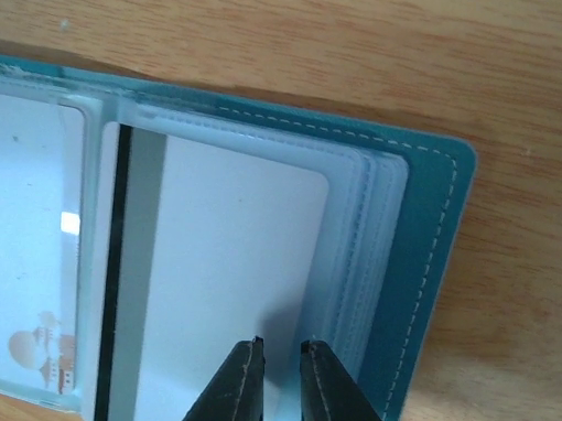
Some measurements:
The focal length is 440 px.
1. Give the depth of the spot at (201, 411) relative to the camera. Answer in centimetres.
approx. 6.3 centimetres
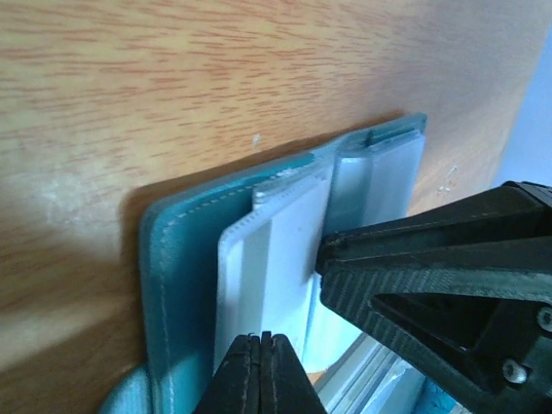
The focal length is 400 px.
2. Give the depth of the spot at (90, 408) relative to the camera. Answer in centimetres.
approx. 8.3 centimetres
